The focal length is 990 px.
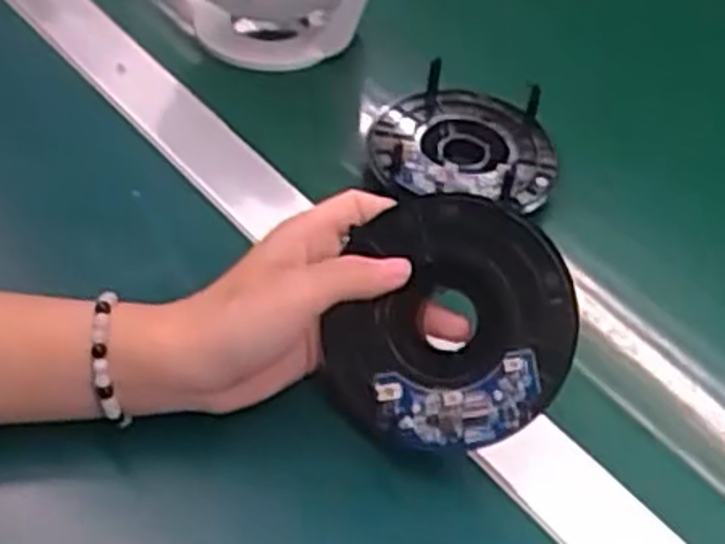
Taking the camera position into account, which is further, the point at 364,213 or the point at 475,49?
the point at 475,49

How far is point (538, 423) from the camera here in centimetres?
42.0

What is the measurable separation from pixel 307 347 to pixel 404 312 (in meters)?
0.043

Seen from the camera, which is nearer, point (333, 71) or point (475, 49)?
point (333, 71)

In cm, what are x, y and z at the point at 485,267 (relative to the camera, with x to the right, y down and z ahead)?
(5.0, -0.2, 40.5)

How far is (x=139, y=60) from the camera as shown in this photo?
0.593 m

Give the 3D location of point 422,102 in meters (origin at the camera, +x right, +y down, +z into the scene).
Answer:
(0.035, -0.098, 0.571)

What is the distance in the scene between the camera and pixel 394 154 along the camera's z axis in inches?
20.54

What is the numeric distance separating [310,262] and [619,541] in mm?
167

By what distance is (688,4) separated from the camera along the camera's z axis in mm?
775

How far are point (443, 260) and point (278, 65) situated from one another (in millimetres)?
244

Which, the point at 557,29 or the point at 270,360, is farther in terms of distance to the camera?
the point at 557,29

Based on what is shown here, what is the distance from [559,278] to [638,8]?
500mm

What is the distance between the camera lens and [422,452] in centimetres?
41.5

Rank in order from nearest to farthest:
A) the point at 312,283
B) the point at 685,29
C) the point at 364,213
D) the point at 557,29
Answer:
the point at 312,283
the point at 364,213
the point at 685,29
the point at 557,29

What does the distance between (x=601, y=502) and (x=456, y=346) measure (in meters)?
0.089

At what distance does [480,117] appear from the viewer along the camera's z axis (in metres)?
0.552

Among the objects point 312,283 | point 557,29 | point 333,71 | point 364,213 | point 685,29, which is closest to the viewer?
point 312,283

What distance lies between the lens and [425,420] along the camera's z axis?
1.294ft

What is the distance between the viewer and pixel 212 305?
38.7 centimetres

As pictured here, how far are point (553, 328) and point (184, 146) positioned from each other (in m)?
0.248

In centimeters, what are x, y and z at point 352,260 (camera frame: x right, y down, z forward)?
(-0.4, -0.5, 39.5)

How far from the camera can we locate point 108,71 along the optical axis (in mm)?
581
